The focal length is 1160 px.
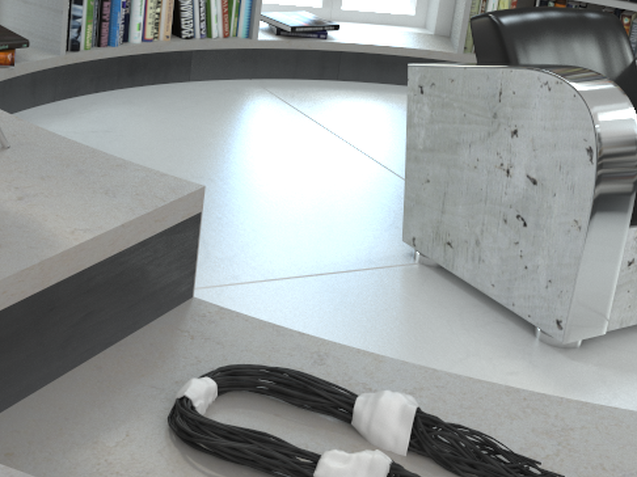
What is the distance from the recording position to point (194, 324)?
164cm

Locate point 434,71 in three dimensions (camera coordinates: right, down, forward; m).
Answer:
(0.31, -0.45, 3.11)

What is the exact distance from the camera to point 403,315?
9.71 feet

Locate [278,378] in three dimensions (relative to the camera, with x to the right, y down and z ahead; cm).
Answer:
(-5, 17, 147)

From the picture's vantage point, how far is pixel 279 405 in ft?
4.81

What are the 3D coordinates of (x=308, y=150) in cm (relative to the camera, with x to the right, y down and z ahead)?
(-3, -31, 409)

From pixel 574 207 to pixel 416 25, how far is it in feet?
9.52

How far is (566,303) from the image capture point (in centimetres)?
281

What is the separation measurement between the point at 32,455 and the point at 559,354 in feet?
5.92

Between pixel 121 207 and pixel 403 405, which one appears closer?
pixel 403 405

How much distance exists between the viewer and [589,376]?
109 inches

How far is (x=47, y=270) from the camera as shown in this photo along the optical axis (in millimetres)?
1371

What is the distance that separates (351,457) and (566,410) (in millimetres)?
386

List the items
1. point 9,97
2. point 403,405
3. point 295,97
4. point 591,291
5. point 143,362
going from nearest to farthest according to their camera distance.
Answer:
point 403,405
point 143,362
point 591,291
point 9,97
point 295,97

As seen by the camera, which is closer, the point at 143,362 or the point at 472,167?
the point at 143,362

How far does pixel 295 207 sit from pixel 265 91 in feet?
4.25

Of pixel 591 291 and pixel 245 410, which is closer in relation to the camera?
pixel 245 410

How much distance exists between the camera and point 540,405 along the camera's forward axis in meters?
1.55

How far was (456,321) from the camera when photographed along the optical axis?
9.73ft

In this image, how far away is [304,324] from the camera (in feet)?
9.33

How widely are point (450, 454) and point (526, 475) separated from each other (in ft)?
0.30

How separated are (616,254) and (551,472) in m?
1.55

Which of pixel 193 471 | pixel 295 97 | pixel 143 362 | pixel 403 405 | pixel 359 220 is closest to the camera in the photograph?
pixel 193 471
